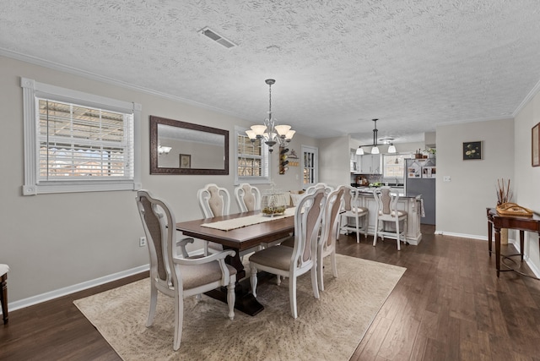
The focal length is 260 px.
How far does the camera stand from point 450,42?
7.16 ft

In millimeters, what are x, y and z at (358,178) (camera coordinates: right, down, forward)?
(3117, -60, 9172)

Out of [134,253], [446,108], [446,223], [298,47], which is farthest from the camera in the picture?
[446,223]

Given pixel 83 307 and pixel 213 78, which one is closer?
pixel 83 307

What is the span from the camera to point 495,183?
486 cm

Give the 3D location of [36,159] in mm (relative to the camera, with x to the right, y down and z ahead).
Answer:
(-2313, -209, 2572)

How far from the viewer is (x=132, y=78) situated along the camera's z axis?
3.03m

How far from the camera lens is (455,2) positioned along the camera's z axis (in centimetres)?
168

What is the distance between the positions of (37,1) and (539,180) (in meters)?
5.12

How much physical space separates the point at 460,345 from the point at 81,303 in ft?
10.9

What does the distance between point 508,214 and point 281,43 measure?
3358mm

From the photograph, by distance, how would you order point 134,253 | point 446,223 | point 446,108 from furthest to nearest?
point 446,223 → point 446,108 → point 134,253

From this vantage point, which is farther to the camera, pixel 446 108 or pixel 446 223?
pixel 446 223

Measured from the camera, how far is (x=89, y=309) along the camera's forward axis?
2.44 metres

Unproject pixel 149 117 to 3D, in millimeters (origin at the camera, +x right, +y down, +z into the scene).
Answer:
(-1622, -842, 3500)

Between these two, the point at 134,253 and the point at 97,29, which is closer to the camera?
the point at 97,29

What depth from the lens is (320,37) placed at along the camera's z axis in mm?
2109

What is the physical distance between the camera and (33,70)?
2.55 metres

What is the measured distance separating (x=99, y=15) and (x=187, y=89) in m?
1.58

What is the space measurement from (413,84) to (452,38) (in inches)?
44.1

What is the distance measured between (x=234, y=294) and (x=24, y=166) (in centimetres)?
236

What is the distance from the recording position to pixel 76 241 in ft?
9.33

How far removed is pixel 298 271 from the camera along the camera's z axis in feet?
7.57
